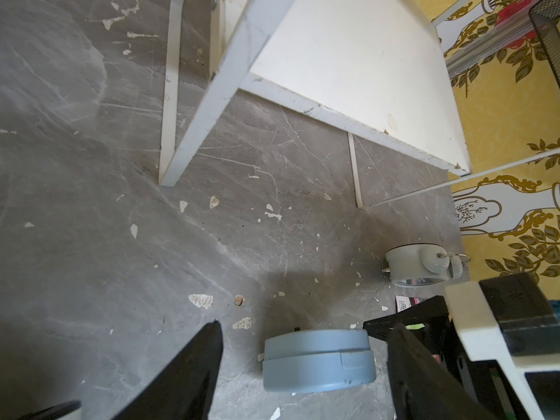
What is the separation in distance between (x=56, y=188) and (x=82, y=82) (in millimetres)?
89

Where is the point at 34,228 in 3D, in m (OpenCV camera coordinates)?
(-0.170, 0.011, 0.180)

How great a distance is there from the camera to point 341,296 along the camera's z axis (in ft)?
1.05

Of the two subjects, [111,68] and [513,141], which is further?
[513,141]

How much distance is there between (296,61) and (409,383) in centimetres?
13.8

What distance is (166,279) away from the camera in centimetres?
21.5

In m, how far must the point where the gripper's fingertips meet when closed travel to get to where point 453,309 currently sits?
0.10

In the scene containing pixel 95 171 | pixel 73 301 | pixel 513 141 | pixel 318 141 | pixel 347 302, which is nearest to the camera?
pixel 73 301

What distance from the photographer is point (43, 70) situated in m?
0.20

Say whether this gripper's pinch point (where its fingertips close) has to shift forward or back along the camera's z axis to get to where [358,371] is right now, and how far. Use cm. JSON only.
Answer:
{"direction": "forward", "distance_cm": 9.5}

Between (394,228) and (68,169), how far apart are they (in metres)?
0.45

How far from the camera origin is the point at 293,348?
0.631 feet

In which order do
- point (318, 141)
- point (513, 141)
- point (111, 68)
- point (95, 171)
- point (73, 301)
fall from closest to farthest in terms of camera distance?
point (73, 301), point (95, 171), point (111, 68), point (318, 141), point (513, 141)

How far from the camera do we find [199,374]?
81mm

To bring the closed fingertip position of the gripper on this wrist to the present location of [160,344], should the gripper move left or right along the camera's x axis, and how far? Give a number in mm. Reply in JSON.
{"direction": "left", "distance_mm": 105}

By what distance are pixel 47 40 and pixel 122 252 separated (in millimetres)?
173

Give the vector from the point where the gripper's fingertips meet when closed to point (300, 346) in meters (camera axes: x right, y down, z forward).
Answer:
(0.008, 0.055, 0.094)

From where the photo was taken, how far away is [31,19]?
202 mm

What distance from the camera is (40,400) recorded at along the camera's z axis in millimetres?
166

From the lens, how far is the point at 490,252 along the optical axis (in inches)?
23.43

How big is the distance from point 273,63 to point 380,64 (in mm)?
113

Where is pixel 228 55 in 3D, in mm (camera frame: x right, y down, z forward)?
(-19, -55, 89)

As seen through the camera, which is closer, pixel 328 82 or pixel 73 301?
pixel 328 82

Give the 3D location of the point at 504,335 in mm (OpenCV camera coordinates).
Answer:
(117, 61, 113)

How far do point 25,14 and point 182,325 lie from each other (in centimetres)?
26.8

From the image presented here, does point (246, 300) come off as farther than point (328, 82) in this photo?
Yes

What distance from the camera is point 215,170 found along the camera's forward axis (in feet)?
0.85
